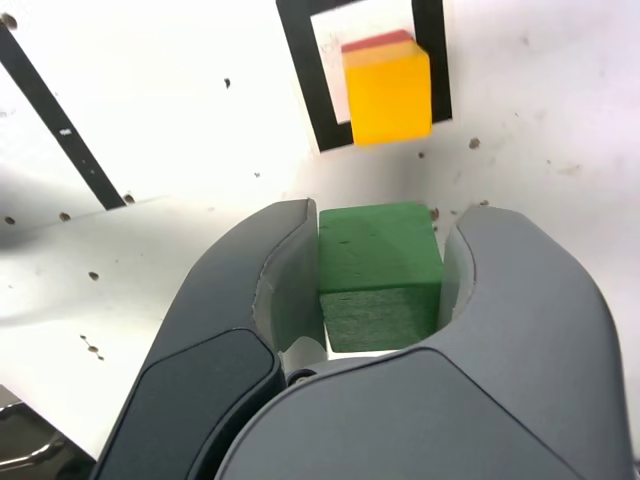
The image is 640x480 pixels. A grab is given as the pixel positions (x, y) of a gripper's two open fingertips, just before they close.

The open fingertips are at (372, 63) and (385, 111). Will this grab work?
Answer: No

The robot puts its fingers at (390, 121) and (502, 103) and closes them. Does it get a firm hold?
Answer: No

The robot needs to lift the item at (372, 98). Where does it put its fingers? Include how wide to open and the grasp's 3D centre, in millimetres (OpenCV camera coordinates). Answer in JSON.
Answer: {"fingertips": [[326, 97], [441, 78]], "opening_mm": 62, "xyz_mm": [36, -82, 211]}

